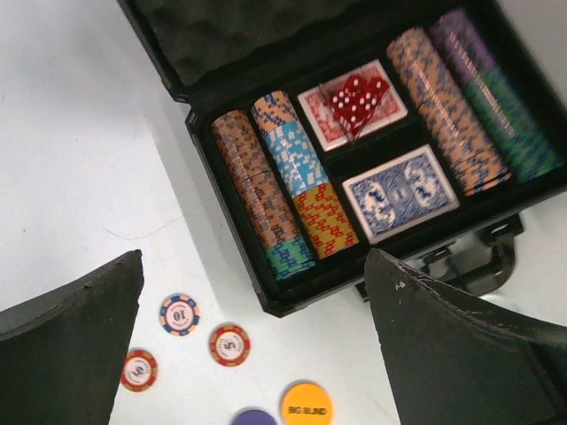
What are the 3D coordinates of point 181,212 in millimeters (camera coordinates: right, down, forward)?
(-109, 0, 397)

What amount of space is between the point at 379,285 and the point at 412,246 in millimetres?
222

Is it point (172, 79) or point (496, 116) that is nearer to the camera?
point (172, 79)

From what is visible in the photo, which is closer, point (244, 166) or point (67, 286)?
point (67, 286)

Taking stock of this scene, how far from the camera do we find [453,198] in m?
0.365

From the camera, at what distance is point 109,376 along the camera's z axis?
113mm

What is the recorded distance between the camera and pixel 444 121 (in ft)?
1.196

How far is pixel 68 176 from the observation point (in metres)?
0.408

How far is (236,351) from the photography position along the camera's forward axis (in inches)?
14.57

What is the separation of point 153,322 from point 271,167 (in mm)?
197

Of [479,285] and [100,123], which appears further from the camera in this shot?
[100,123]

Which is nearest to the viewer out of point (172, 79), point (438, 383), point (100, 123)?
point (438, 383)

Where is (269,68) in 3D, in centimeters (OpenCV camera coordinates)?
(-1.4, -13.8, 36.4)

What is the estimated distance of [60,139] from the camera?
0.416m

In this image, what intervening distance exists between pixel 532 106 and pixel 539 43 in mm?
99

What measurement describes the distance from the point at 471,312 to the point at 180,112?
0.389 meters

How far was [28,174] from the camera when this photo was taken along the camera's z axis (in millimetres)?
410

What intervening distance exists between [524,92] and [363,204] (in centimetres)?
18.5

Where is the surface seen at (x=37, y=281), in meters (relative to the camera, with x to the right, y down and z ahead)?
(-0.264, 0.074, 0.388)

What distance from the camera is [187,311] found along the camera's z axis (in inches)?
14.86

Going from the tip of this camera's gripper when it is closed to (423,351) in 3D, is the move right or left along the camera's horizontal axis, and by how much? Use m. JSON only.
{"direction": "right", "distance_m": 0.048}

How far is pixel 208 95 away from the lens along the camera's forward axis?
0.359m

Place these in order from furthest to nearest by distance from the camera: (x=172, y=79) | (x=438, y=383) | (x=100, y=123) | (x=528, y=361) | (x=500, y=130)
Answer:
(x=100, y=123) → (x=500, y=130) → (x=172, y=79) → (x=438, y=383) → (x=528, y=361)

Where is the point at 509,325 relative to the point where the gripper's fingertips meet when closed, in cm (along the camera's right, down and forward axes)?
(5.8, 0.3, -7.0)

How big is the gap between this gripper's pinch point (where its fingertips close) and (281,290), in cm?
20.4

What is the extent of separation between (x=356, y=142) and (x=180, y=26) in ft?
0.636

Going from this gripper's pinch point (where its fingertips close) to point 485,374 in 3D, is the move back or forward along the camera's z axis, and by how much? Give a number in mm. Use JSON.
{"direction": "back", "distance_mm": 74}
